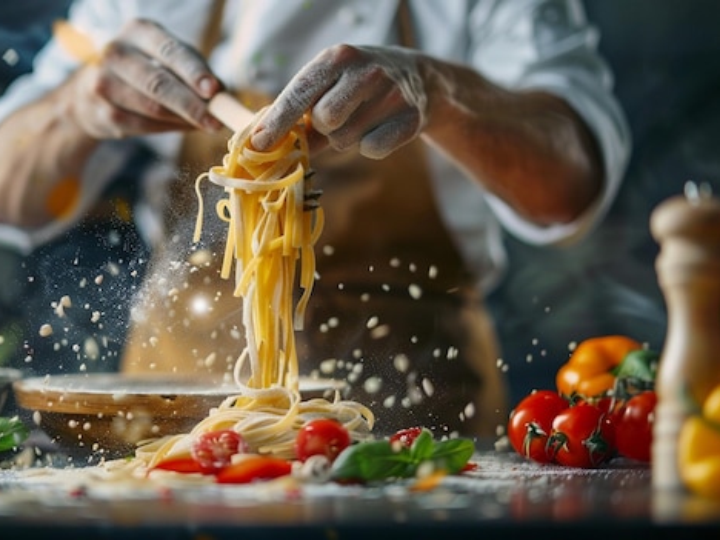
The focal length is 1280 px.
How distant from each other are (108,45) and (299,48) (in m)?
1.12

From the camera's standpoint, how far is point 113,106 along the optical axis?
9.18ft

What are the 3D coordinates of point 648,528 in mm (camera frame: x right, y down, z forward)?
(308, 277, 1378)

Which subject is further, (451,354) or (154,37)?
(451,354)

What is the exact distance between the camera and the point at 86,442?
7.34 feet

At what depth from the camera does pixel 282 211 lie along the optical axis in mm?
2270

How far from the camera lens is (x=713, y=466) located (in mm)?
1525

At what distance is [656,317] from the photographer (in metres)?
4.00

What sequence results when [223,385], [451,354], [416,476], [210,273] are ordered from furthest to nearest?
1. [451,354]
2. [210,273]
3. [223,385]
4. [416,476]

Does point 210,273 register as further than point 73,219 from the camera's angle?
No

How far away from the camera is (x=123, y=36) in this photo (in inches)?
106

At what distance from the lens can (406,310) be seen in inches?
142

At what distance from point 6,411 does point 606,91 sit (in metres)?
2.03

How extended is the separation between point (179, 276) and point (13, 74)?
6.67ft

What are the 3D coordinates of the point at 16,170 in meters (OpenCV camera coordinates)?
(-1.02, -0.30, 3.77)

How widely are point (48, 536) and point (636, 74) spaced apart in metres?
3.02

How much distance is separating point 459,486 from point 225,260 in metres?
0.66

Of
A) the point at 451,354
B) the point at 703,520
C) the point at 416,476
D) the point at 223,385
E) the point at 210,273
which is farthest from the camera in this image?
the point at 451,354

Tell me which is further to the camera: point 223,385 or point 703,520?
point 223,385

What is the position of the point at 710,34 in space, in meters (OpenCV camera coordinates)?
(1.09, -0.73, 4.02)

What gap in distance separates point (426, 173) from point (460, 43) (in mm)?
392

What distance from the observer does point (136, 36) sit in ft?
8.70

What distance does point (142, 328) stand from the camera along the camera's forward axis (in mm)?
3362
